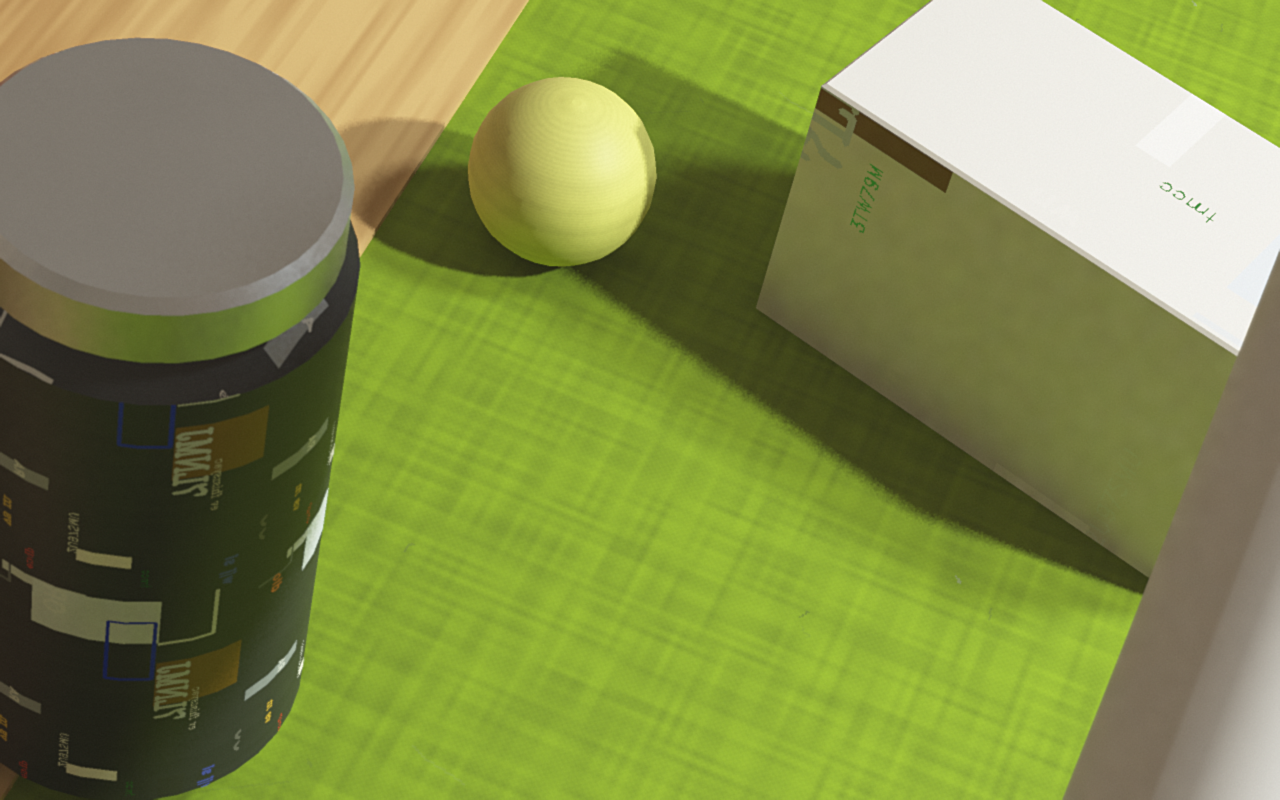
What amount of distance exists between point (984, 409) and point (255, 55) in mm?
197

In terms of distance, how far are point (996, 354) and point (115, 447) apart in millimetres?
228

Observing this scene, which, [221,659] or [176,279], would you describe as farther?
[221,659]

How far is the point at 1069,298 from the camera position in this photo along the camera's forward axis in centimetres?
60.4

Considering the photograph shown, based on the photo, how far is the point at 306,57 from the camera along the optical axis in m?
0.70

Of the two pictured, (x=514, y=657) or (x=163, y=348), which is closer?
(x=163, y=348)

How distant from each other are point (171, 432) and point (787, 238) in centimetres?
21.8

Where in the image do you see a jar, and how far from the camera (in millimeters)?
(163, 408), 460 millimeters

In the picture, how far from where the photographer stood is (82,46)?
0.48 meters

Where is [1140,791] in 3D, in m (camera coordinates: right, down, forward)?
(0.054, 0.042, 0.309)

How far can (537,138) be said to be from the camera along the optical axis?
0.64 m

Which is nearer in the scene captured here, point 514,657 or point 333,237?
point 333,237

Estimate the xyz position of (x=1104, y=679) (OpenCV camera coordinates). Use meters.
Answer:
(0.099, 0.059, 0.613)

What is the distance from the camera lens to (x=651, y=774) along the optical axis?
0.58m

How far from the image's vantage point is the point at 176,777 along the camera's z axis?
540 millimetres

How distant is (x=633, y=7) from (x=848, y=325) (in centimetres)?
12.6

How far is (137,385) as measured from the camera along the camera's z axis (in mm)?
459

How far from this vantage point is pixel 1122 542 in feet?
2.08
